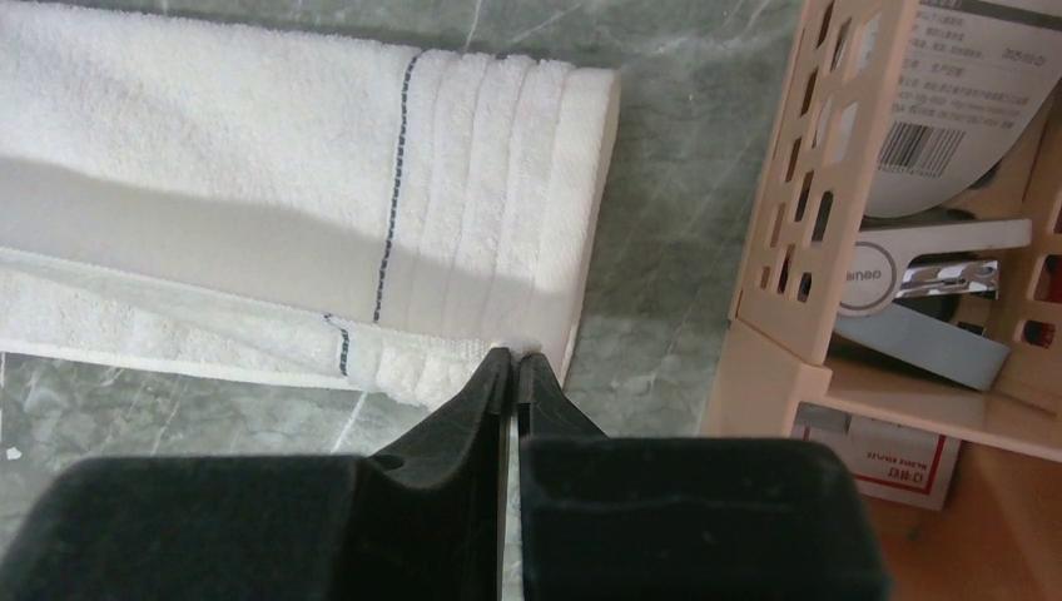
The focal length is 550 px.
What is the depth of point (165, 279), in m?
0.224
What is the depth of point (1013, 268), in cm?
17.2
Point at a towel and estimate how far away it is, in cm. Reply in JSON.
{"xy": [299, 203], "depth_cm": 21.0}
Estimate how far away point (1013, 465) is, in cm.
15.9
